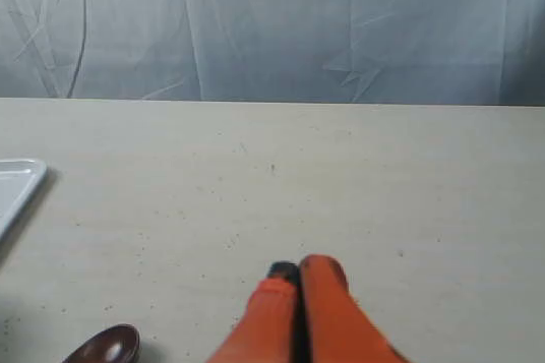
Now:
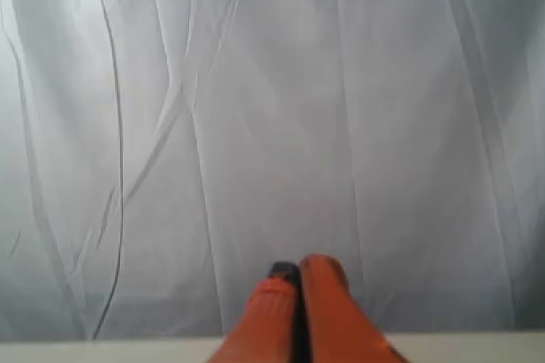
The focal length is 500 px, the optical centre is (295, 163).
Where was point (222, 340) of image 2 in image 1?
[200, 101]
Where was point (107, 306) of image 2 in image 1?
[78, 66]
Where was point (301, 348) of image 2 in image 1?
on the gripper
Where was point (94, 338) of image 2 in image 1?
[67, 96]
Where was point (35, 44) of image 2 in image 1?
out of view
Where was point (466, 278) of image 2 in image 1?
[458, 53]
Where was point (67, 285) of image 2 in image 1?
[32, 41]
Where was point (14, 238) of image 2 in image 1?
out of view
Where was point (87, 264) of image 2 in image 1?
[51, 19]
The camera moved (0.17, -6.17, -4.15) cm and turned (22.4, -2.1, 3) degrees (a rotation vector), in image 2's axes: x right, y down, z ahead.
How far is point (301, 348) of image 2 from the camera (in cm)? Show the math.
In image 1: it moves with the camera, so can't triangulate
Estimated depth: about 10.5 cm
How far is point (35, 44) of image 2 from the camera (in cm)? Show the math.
In image 1: out of view, so can't triangulate
Estimated depth: about 81.8 cm
